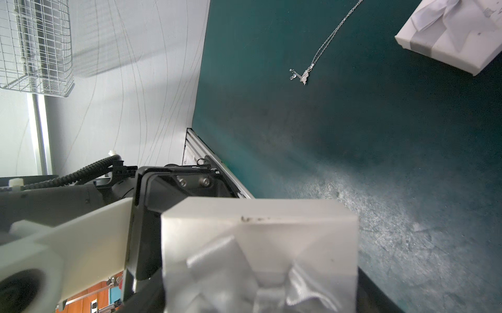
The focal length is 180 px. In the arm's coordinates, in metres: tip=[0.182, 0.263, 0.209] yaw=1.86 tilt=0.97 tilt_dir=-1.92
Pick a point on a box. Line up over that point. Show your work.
Box: at (434, 36)
Spot straight below the gripper: (375, 201)
Offset right in the picture ≈ 0.061 m
Offset up in the picture ≈ 0.155 m
Picture right, in the arm's axes = (cos(yaw), sin(yaw)) = (cos(1.86), sin(1.86)) = (-0.285, 0.958)
Picture up, in the arm's axes = (-sin(yaw), cos(yaw)) = (-0.958, -0.285)
Move = offset right × picture right + offset up × picture up = 0.061 × (-0.285, 0.958) + 0.155 × (-0.958, -0.285) = (-0.166, 0.014) m
New position = tip + move = (0.182, 0.263) + (-0.166, 0.014) = (0.016, 0.277) m
Length of the move = √((-0.166)² + 0.014²) = 0.167 m
Lined up already (within 0.02 m)? 0.167 ≥ 0.02, so no
